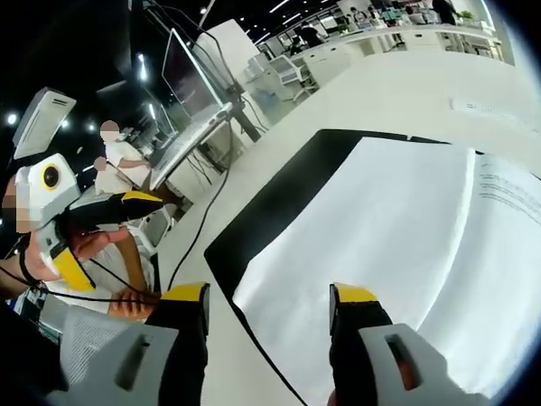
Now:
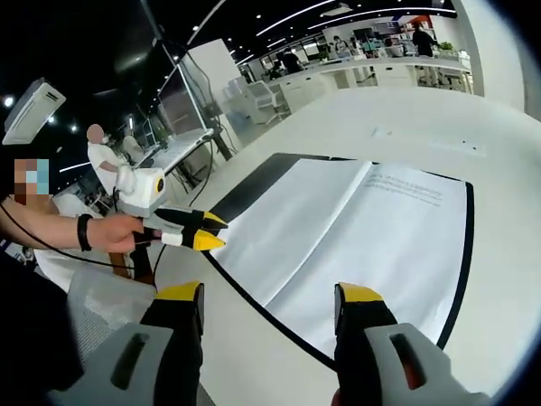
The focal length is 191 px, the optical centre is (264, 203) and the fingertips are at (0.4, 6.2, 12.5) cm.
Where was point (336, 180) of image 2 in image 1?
[432, 172]
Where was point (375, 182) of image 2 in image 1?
[494, 190]
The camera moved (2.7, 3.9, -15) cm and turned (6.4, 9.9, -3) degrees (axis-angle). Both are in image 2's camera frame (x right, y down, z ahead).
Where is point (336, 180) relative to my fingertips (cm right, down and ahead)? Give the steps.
Match in image 1: (432, 172)
Lens distortion: too large to triangulate
Depth: about 31.6 cm
Right of the camera: about 12.6 cm
Down from the camera: about -4.1 cm
From the fingertips = (right, down, depth) - fingertips = (12.6, -4.1, 31.6) - (0.4, 6.2, 12.5) = (12.2, -10.3, 19.1) cm
Between the fingers? no
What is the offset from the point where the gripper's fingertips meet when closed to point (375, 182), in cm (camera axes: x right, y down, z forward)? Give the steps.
Match in image 1: (494, 190)
Lens distortion: too large to triangulate
Depth: about 26.3 cm
Right of the camera: about 17.4 cm
Down from the camera: about -3.4 cm
From the fingertips = (right, down, depth) - fingertips = (17.4, -3.4, 26.3) - (0.4, 6.2, 12.5) = (17.0, -9.6, 13.8) cm
Between the fingers? no
